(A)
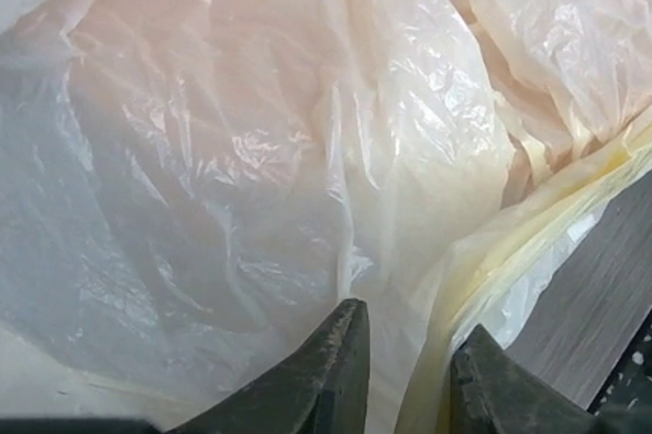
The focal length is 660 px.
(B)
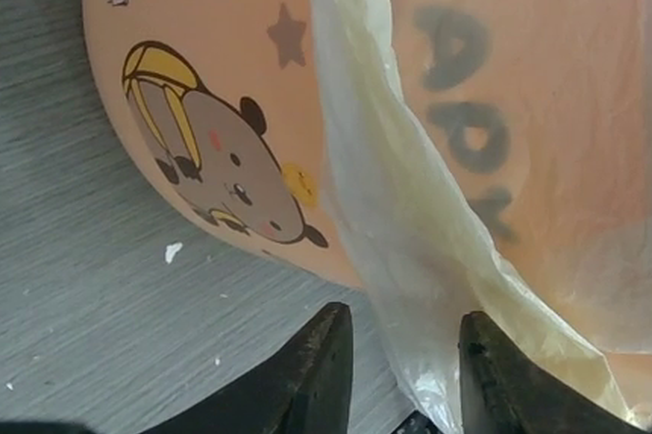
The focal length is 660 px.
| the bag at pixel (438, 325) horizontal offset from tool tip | right by 0.8 cm |
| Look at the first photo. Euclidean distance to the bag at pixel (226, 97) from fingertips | 8.7 cm |
